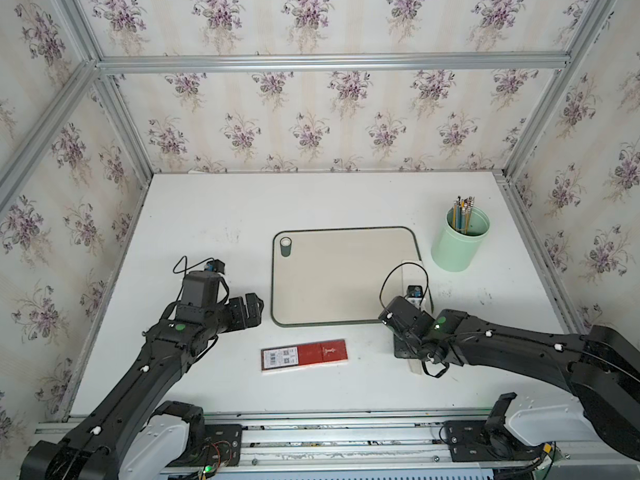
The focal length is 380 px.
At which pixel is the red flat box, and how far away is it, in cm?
(314, 355), 84.8 cm
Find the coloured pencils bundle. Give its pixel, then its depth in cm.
(462, 207), 90.7 cm
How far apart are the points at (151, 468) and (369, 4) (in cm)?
98.6
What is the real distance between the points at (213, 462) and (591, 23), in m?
1.25
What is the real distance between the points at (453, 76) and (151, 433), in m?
1.04
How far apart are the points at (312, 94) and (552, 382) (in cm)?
85.4
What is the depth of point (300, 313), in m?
0.92
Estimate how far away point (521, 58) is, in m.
0.98
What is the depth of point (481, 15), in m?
0.92
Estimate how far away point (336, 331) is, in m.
0.90
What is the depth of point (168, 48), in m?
0.96
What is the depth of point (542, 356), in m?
0.49
